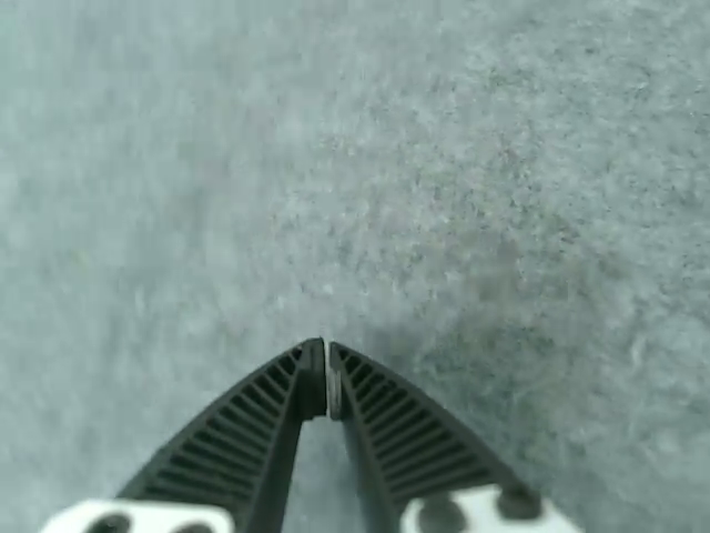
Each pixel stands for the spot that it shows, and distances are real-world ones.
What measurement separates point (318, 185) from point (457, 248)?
0.207 feet

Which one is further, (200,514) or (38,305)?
(38,305)

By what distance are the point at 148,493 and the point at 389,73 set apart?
8.34 inches

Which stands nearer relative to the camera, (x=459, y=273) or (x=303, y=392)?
(x=303, y=392)

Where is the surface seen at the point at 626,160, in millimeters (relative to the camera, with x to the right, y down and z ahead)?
(117, -46, 215)

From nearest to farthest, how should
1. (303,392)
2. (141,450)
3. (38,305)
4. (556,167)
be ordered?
(303,392) → (141,450) → (38,305) → (556,167)

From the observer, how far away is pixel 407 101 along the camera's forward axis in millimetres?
232

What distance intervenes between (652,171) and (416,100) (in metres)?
0.106

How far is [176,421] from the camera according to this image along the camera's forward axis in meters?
0.167

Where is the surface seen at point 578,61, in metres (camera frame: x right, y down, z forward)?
(0.108, -0.099, 0.242)

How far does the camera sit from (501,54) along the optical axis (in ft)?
0.804

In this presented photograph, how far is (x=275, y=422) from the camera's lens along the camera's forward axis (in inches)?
3.93

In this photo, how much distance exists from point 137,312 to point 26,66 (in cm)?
15.5

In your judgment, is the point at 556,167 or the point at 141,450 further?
the point at 556,167

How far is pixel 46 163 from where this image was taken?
0.217 meters

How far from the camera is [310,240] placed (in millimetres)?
198

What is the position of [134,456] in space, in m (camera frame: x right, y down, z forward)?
(-0.070, 0.061, 0.162)

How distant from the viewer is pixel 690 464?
162mm

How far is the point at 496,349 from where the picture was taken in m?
0.179

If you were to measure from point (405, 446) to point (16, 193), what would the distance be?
0.659 ft

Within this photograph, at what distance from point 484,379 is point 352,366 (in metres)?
0.068

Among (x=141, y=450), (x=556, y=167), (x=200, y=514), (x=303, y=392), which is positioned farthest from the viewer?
(x=556, y=167)

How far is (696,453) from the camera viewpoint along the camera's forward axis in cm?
16.4
